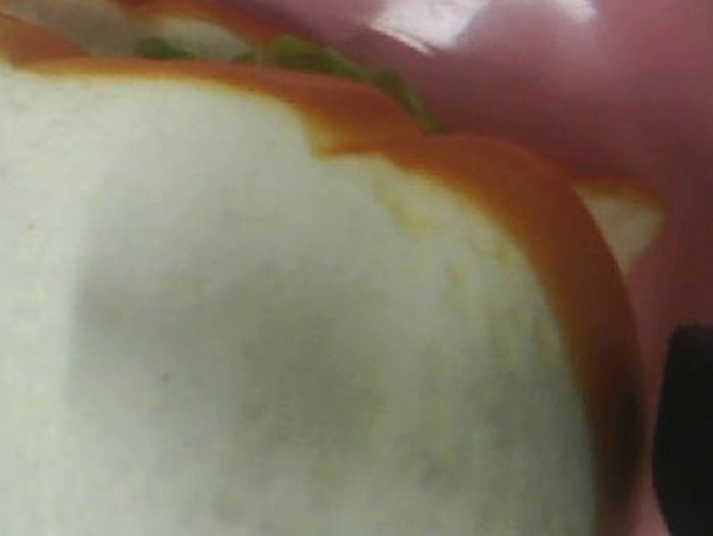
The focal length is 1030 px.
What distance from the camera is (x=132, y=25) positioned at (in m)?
0.176

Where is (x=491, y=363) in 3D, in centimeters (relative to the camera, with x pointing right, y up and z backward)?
(1.4, -1.0, -11.0)

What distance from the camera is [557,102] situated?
0.180 metres

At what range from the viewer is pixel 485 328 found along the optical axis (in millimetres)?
109

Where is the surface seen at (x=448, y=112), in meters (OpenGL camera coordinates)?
(0.017, 0.028, -0.186)

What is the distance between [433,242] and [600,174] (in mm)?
79

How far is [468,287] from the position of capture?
0.358 ft

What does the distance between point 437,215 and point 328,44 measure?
0.285ft

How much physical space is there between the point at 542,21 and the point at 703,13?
0.027 meters

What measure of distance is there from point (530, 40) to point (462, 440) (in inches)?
3.49

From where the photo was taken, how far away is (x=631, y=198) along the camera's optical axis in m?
0.166

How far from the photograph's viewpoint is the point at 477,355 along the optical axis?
0.362 feet

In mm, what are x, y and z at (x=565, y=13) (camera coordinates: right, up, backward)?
(35, 43, -174)

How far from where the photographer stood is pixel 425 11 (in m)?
0.182

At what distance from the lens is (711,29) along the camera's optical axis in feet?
0.526

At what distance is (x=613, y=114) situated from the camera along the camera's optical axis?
0.582 feet
